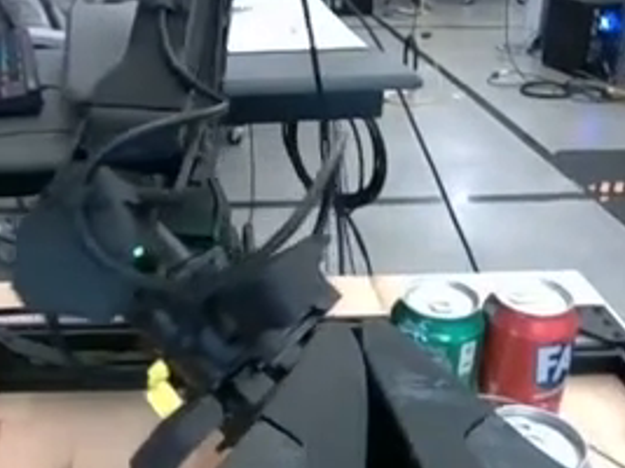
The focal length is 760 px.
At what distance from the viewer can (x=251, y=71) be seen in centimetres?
119.3

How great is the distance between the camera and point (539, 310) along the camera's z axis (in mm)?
525

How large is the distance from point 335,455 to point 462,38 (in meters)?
5.576

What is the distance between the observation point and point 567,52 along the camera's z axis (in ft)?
15.628

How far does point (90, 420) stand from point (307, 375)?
21.24 inches

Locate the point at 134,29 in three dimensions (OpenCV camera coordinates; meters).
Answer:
(-0.116, -0.133, 0.483)

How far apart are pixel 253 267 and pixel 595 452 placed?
330mm

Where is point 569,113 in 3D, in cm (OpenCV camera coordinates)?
(141.1, -66.6, 425.2)

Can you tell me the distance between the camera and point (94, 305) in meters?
0.364

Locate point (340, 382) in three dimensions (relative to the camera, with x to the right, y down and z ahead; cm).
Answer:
(0.3, 1.7, 8.5)

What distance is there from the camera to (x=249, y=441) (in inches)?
2.76

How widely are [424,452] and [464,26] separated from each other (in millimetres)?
5736

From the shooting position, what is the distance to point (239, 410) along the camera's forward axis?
1.313 ft

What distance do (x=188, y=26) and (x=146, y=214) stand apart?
6.28 inches

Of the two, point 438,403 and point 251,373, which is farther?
point 251,373

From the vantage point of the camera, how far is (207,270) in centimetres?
40.9

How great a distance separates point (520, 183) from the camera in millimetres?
3336

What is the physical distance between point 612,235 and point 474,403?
304.7cm

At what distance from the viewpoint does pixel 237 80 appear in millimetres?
1158
